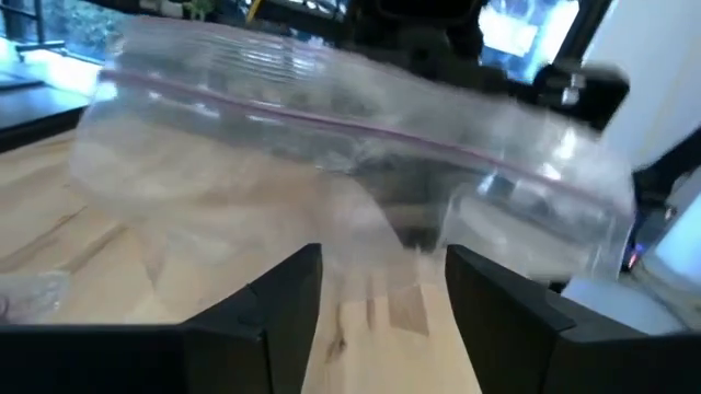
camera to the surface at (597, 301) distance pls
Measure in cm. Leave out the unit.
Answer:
203.7
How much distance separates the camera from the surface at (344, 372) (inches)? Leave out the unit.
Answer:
11.9
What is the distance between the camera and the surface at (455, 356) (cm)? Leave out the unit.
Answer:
35.1
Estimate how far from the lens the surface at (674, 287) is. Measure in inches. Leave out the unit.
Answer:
99.4
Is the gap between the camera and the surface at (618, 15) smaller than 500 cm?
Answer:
Yes.
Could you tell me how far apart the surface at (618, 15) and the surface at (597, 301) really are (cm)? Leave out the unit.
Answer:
195.1
